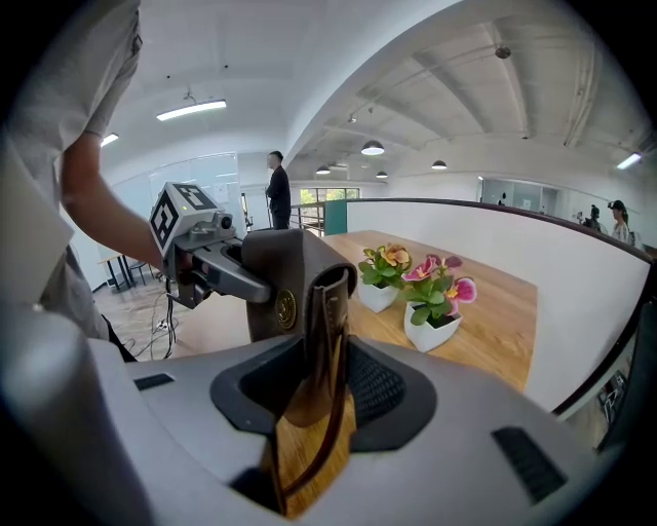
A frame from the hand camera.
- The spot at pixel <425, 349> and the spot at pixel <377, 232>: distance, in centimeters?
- They're about 93.4 centimeters apart.
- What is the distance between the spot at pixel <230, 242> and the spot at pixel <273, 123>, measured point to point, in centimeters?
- Roughly 416.8 centimeters in a straight line.
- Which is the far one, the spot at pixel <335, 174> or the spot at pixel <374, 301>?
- My answer is the spot at pixel <335, 174>.
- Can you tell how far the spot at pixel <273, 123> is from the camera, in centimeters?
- Around 277.5 centimeters.
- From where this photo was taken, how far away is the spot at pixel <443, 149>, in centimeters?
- The depth is 382.9 centimeters.
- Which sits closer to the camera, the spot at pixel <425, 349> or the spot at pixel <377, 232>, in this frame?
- Looks like the spot at pixel <425, 349>.
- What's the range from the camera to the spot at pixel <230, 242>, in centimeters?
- The spot at pixel <230, 242> sits about 19.3 centimeters away.
